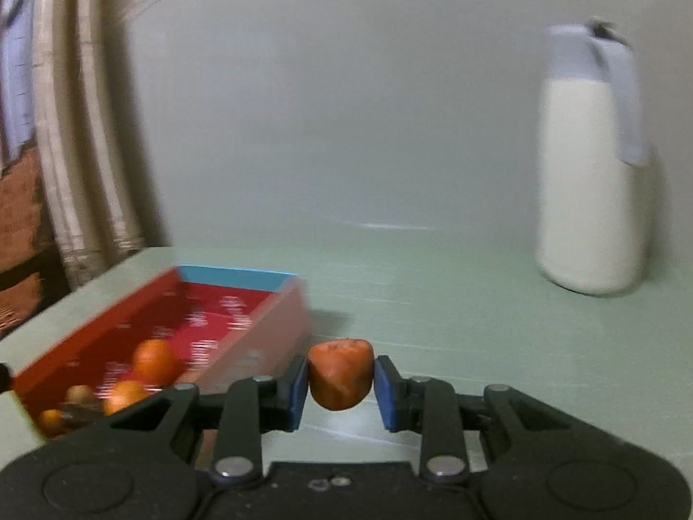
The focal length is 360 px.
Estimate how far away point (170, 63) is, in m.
0.537
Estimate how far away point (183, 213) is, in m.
0.680
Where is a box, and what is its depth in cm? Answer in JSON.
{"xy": [263, 340], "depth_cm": 26.1}
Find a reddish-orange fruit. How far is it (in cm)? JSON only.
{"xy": [340, 372], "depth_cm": 12.3}
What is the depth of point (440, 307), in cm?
33.3
